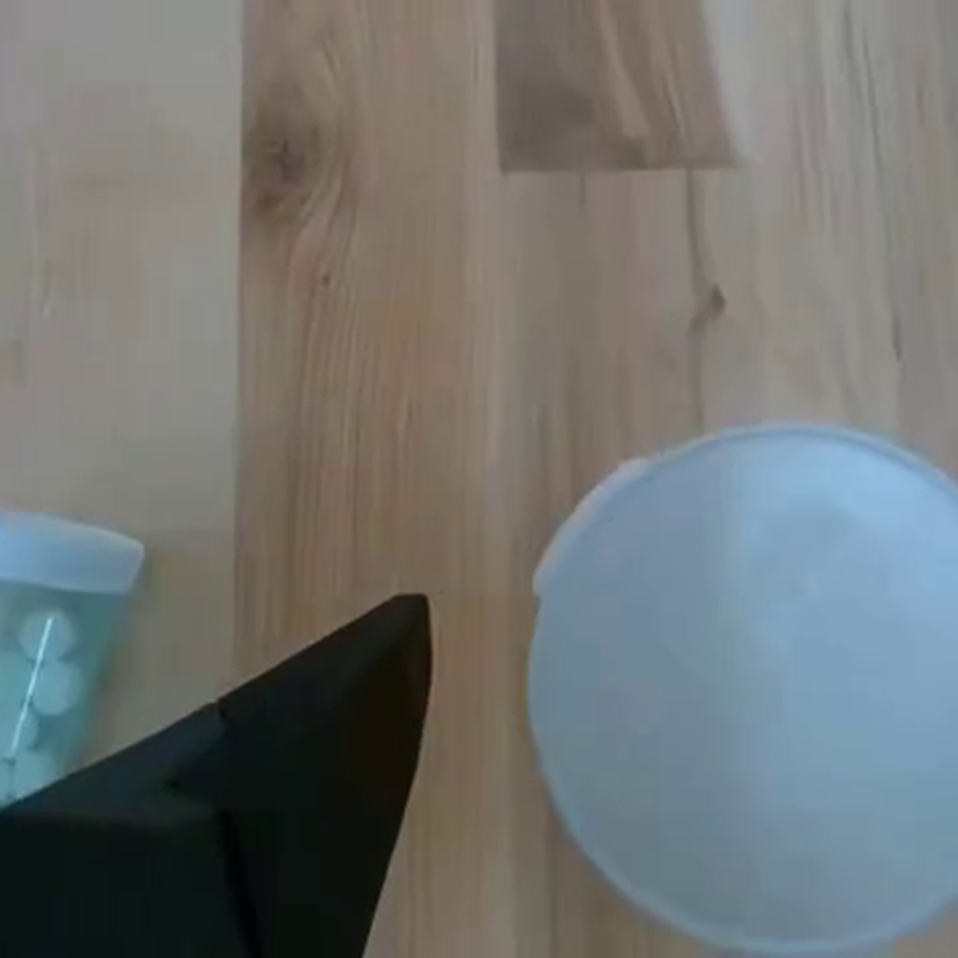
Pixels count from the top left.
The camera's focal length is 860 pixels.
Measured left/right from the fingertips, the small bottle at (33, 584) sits 8.6cm to the left.
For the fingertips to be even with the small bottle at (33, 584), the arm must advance 0.9cm.
